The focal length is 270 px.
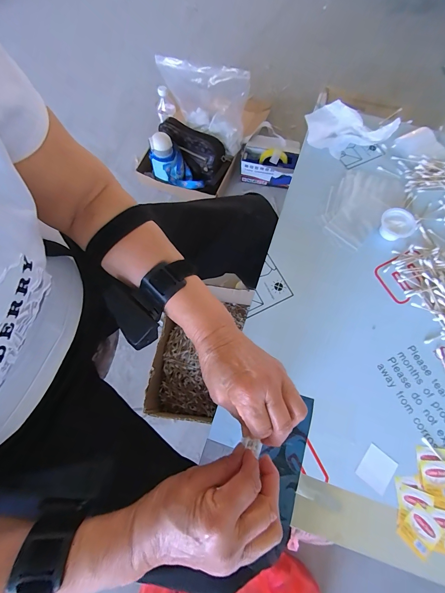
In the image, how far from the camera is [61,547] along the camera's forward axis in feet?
0.712

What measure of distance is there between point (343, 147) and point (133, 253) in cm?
46.6

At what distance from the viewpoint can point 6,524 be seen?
239 millimetres

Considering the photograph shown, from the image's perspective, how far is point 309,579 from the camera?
0.610m

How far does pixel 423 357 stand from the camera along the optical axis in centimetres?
37.3

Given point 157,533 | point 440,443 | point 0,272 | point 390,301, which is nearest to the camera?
point 0,272

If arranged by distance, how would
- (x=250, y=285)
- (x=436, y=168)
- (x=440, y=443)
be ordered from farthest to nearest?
(x=250, y=285) > (x=436, y=168) > (x=440, y=443)

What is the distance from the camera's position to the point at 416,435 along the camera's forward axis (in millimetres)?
343

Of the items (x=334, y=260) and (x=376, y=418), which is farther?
(x=334, y=260)

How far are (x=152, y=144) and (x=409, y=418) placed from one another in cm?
97.4

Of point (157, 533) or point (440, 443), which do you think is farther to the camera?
point (440, 443)

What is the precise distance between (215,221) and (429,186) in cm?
39.5

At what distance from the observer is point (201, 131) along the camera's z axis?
3.086ft

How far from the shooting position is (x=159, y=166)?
0.937m

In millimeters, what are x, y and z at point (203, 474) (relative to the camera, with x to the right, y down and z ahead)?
(-14, 158, 245)

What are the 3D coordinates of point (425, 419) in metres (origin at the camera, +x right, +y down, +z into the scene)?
(0.276, 0.165, 0.348)

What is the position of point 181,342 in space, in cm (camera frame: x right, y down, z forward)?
(-10.7, 12.7, 77.8)

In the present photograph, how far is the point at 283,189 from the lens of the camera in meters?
1.039

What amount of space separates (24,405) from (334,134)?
624 mm

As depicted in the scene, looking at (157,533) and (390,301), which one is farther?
(390,301)

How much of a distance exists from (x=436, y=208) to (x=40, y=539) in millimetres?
663

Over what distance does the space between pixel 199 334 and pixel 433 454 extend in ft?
1.122

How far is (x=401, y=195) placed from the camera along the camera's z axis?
0.459 metres
